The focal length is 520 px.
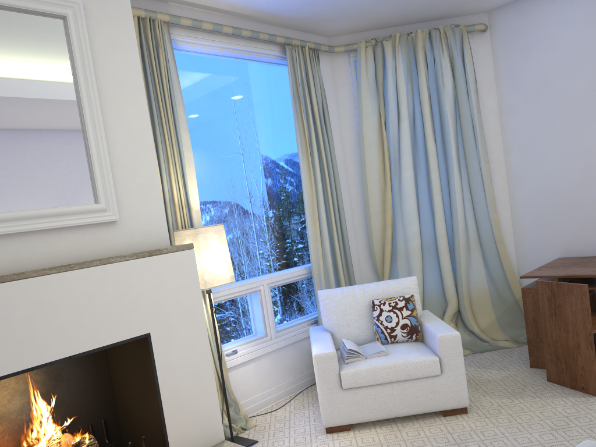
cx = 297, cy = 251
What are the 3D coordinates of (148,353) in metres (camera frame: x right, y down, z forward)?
(-0.66, 0.45, 2.27)

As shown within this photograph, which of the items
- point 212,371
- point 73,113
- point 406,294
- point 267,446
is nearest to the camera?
point 73,113

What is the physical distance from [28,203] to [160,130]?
998 millimetres

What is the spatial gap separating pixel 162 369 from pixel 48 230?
0.76 m

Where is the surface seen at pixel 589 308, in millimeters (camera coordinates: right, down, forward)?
(1538, 300, 2715)

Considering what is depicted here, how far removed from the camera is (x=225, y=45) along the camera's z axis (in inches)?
127

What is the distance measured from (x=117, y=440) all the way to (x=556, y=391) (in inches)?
93.7

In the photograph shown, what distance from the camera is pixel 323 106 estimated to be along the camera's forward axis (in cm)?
377

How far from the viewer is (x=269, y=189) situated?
3.55 metres

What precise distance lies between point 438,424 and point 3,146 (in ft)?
7.84

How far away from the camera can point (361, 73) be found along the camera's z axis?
388 centimetres

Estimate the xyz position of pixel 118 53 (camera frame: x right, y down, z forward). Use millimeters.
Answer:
(-806, -889, 2314)

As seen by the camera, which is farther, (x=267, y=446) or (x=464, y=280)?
(x=464, y=280)

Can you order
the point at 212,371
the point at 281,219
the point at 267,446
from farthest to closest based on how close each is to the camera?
the point at 281,219, the point at 267,446, the point at 212,371

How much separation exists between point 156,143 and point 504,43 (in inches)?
107

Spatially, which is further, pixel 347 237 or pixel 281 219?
pixel 347 237

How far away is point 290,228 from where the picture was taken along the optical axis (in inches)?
144

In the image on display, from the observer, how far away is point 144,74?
279 cm

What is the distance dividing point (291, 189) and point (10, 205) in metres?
2.04

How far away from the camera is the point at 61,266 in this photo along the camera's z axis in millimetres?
1992

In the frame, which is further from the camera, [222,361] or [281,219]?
[281,219]

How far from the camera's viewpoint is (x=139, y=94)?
238 centimetres

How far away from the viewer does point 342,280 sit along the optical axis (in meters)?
3.74
